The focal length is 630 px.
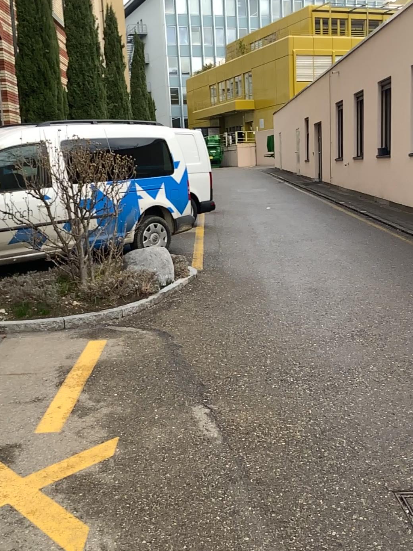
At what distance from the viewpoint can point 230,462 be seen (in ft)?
10.2

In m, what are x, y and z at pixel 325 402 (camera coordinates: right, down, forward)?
(0.71, 0.76, 3.78)

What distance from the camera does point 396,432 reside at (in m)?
3.39

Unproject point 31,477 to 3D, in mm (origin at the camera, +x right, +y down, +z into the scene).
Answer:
(-781, 900, 2822)

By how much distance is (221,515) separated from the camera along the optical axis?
8.74ft

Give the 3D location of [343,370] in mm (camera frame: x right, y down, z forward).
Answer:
(933, 645, 4298)

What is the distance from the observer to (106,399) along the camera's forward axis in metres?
3.90

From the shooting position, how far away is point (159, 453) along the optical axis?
3.23 meters

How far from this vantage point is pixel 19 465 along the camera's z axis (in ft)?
10.2

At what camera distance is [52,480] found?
2871mm

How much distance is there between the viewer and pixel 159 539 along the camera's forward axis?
2508 mm

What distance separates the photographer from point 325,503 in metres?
2.73
